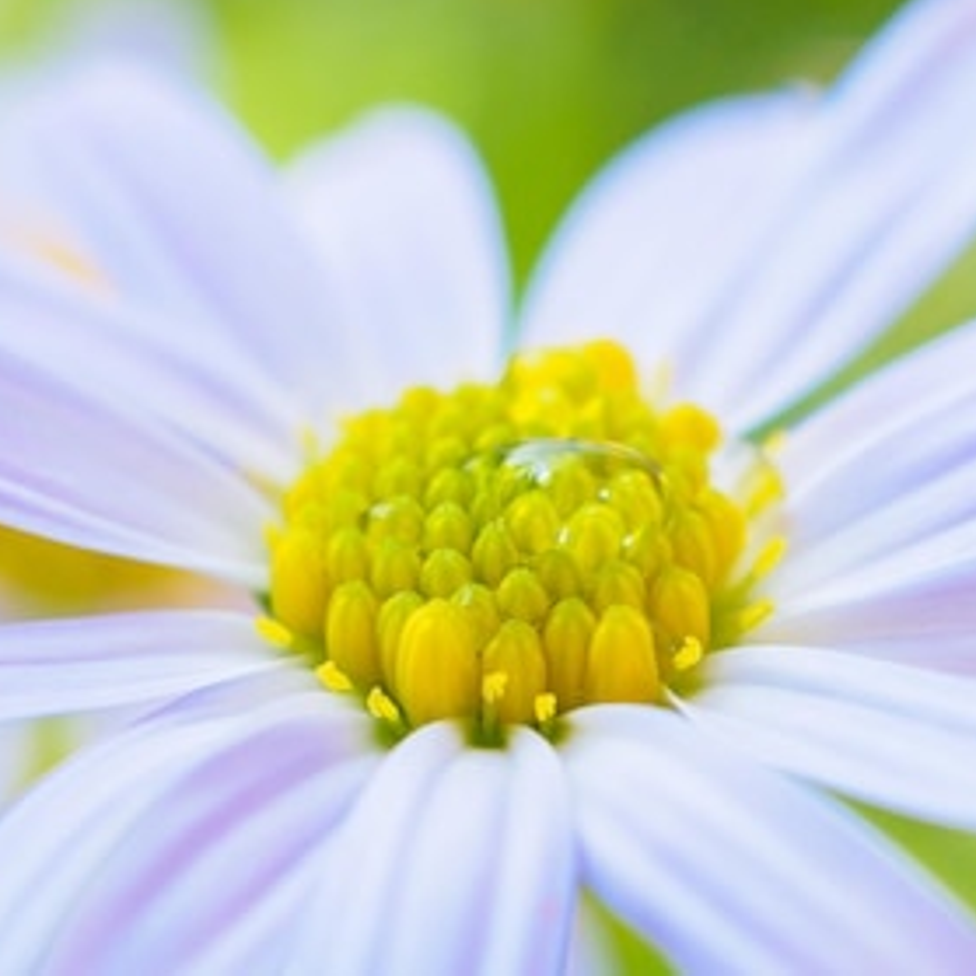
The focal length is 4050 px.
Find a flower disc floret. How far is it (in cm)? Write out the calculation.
Position in the image: (515, 547)
Edges: (271, 589), (767, 501)
Apparent span = √((767 - 271)² + (589 - 501)²) = 504 px
Actual span ≈ 1.2 cm
Distance from the camera = focal length · actual span / apparent span = 4050 · 1.2 / 504 = 9.6 cm
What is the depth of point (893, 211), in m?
0.103
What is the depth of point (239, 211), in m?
0.109
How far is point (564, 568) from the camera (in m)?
0.093
